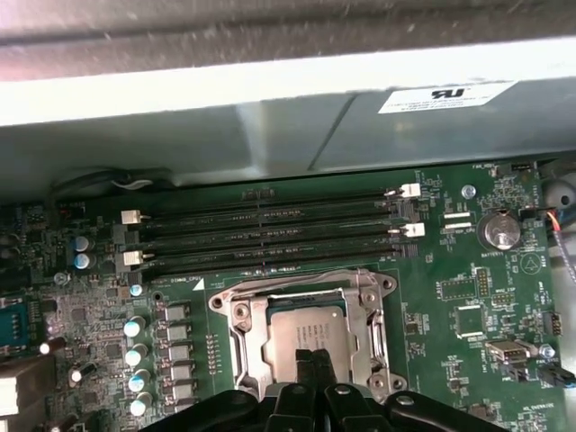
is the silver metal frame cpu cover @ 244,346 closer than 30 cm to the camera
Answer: yep
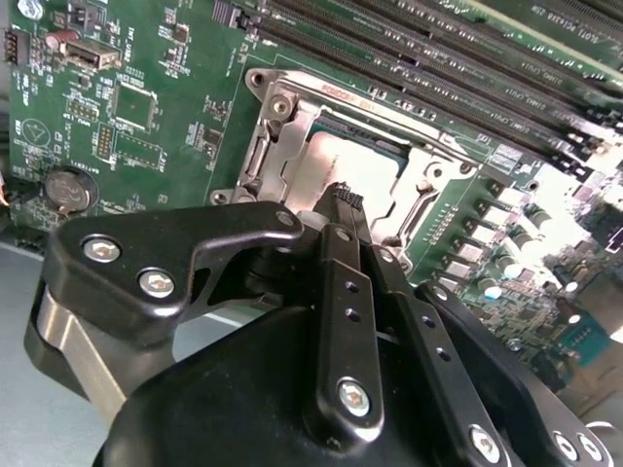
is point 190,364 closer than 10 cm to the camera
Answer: yep
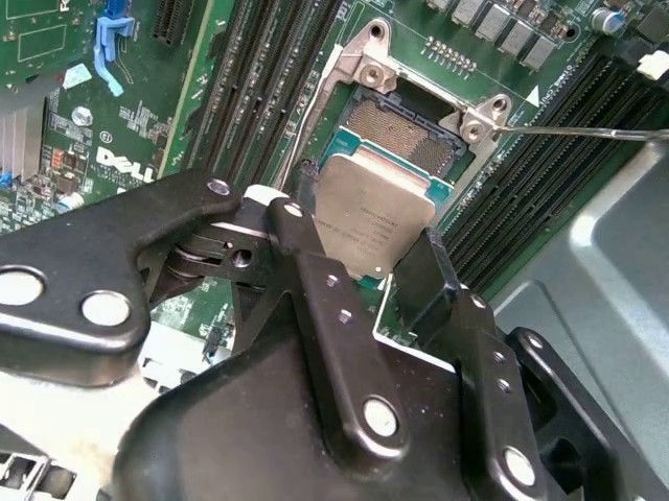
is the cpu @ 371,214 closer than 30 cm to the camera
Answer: yep
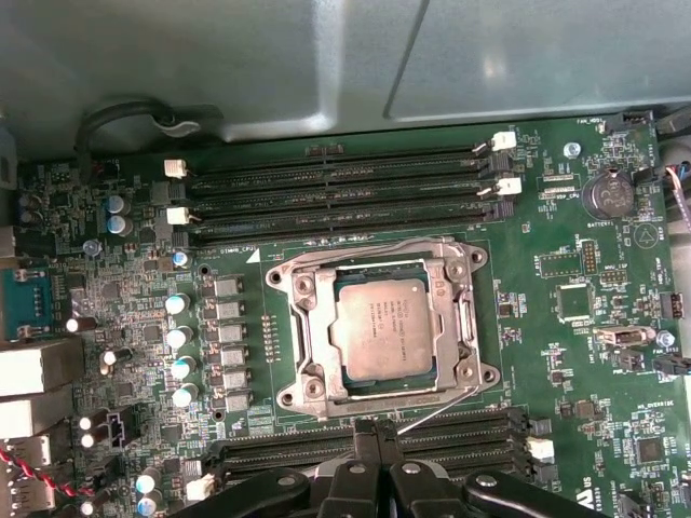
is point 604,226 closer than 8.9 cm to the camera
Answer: nope
